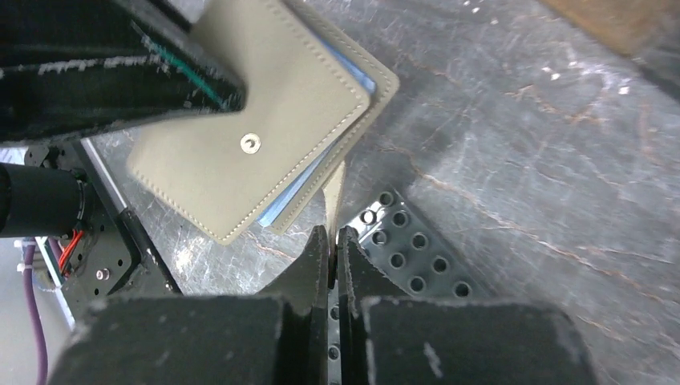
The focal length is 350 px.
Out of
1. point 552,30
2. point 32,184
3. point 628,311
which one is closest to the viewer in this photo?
point 628,311

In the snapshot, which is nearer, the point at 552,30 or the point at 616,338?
the point at 616,338

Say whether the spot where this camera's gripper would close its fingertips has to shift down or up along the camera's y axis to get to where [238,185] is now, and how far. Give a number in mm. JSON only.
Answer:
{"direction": "up", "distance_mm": 20}

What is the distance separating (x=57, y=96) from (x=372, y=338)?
5.11 inches

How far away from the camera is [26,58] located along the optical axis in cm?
10.2

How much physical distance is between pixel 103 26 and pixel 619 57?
22.6 centimetres

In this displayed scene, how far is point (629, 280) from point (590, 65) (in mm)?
110

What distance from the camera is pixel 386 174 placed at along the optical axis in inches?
8.61

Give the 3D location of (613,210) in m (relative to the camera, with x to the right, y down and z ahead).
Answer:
(0.136, 0.008, 0.170)

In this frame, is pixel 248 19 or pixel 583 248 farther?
pixel 583 248

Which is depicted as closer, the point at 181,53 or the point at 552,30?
the point at 181,53

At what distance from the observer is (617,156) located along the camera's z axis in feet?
0.562

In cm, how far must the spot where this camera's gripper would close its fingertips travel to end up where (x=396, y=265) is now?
5.8

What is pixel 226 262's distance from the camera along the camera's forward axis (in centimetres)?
26.4

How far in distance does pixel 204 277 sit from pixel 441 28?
9.64 inches

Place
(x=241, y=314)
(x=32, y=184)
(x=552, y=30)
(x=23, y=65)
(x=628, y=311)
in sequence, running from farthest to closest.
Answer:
(x=32, y=184), (x=552, y=30), (x=628, y=311), (x=23, y=65), (x=241, y=314)

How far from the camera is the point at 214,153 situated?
15.2cm

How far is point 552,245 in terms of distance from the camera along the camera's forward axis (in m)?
0.180

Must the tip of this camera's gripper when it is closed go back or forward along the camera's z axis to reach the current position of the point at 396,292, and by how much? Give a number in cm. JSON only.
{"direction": "back", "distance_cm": 6.9}

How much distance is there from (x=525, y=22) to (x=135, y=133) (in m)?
0.320

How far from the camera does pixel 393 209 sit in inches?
7.77

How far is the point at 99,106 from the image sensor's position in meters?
0.120

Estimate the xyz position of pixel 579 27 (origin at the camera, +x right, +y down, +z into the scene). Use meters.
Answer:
(0.127, -0.088, 0.181)

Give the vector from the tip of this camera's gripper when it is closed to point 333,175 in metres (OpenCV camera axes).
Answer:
(0.000, -0.025, 0.015)

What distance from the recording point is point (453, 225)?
0.658ft

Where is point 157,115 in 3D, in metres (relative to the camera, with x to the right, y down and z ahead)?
(-0.068, -0.030, 0.130)

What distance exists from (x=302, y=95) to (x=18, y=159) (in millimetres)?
426
